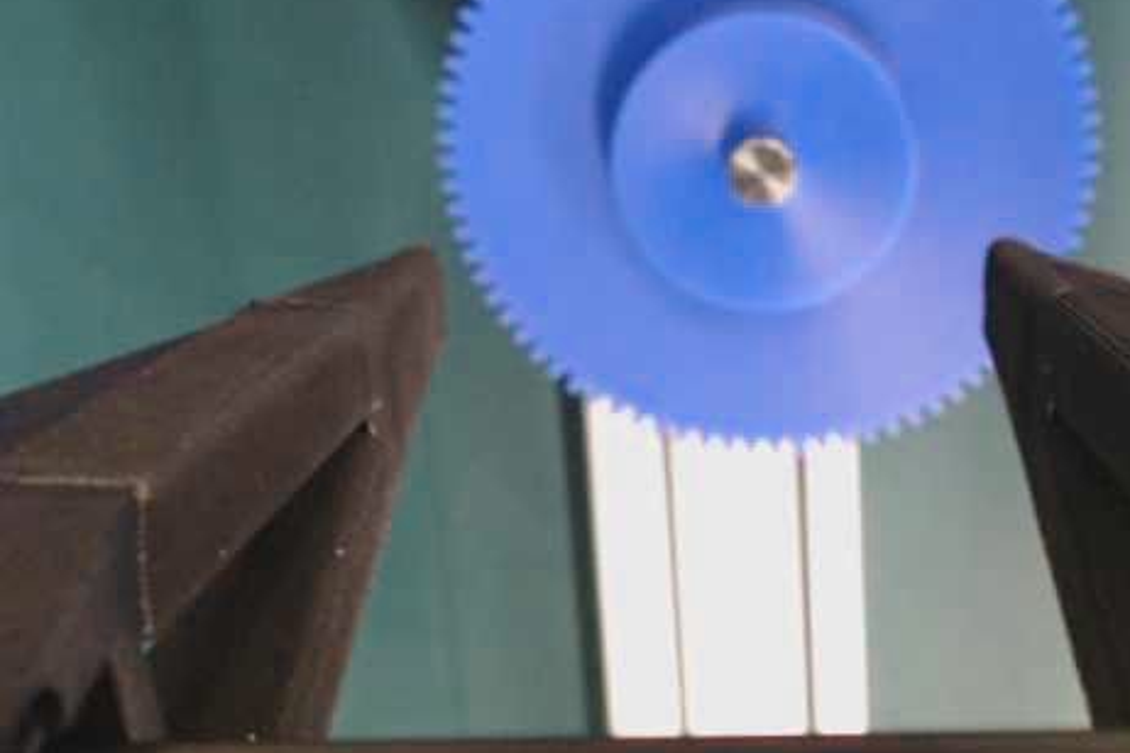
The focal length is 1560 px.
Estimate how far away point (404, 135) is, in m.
0.373
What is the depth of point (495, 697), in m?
0.405
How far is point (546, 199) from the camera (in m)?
0.299
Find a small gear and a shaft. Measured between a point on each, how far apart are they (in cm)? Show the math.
Small gear: pixel (766, 23), depth ≈ 27.9 cm
Shaft: pixel (761, 167), depth ≈ 28.1 cm
Gap across the image ≈ 2.6 cm
Depth gap = 28.1 - 27.9 = 0.2 cm
Straight-line distance = √(gap across the image² + depth gap²) = √(2.6² + 0.2²) = 2.6 cm
